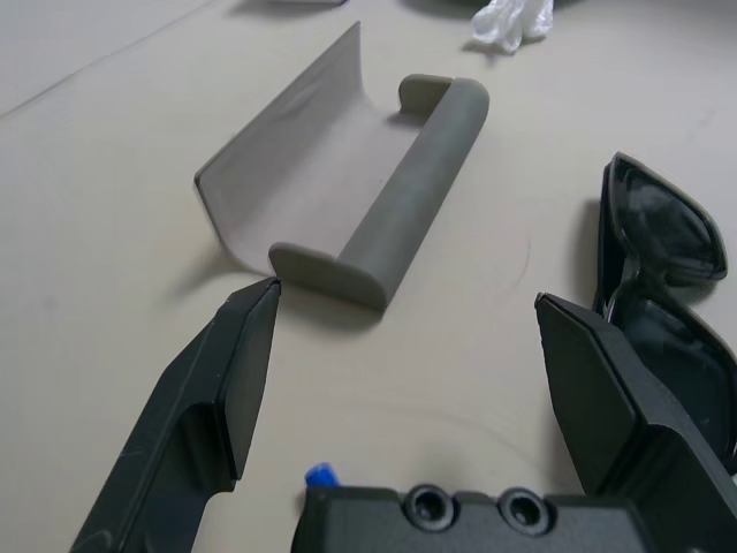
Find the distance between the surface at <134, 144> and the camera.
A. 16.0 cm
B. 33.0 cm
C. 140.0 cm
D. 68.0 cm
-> B. 33.0 cm
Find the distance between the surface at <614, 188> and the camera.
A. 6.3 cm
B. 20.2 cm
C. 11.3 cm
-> B. 20.2 cm
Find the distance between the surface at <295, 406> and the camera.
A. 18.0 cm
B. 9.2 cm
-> A. 18.0 cm
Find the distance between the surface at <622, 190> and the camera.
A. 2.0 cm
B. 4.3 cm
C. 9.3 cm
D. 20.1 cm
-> D. 20.1 cm
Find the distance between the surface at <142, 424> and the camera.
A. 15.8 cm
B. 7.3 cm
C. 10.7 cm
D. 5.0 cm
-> B. 7.3 cm
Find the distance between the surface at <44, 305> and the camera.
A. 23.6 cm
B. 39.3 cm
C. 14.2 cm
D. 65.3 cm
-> A. 23.6 cm
